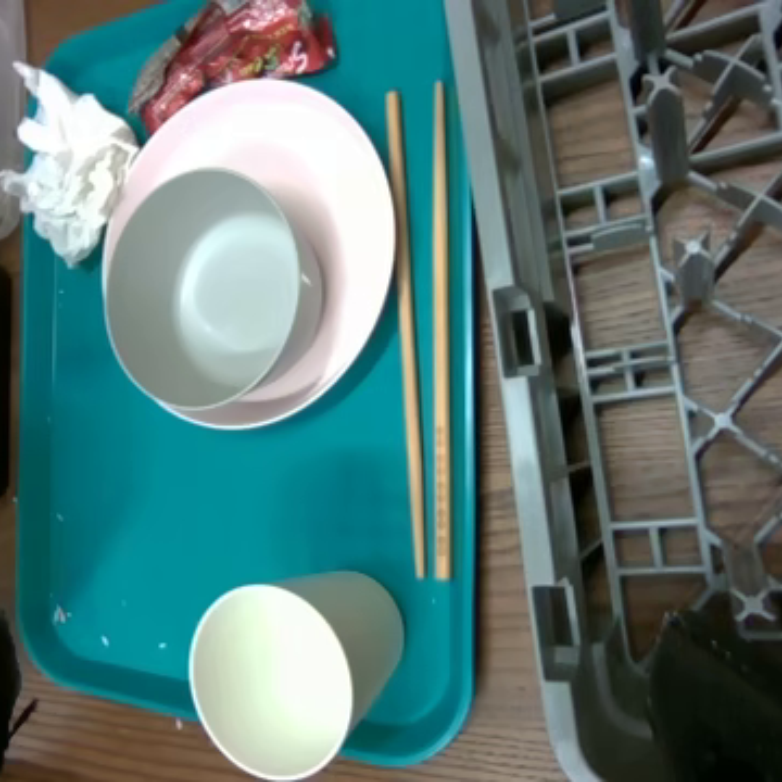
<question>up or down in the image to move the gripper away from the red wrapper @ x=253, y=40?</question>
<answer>down</answer>
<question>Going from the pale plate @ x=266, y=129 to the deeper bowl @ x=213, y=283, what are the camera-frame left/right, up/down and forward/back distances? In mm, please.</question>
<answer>31 to the left, then 80 down, then 18 forward</answer>
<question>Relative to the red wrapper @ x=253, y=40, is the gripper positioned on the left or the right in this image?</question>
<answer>right</answer>
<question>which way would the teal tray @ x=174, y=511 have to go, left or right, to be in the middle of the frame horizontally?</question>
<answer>right</answer>
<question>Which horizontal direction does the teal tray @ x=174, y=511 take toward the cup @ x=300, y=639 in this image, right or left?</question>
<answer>right</answer>
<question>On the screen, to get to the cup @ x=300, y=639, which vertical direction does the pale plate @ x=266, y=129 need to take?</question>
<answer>down</answer>
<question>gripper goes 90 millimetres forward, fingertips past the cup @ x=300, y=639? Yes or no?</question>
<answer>no</answer>
